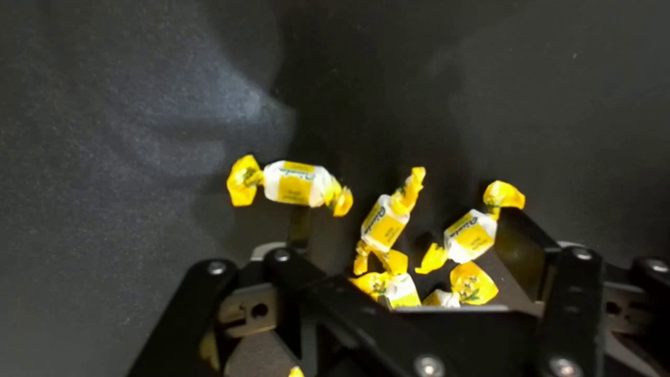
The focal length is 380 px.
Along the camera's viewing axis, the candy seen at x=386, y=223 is 6.5 inches out.
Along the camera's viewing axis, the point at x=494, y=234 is 6.6 inches out.
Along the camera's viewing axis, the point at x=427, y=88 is 6.3 inches out.
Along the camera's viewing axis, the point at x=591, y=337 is 3.0 inches out.
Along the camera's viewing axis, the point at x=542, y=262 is 5.1 inches out.
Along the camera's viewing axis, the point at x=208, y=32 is 5.6 inches out.
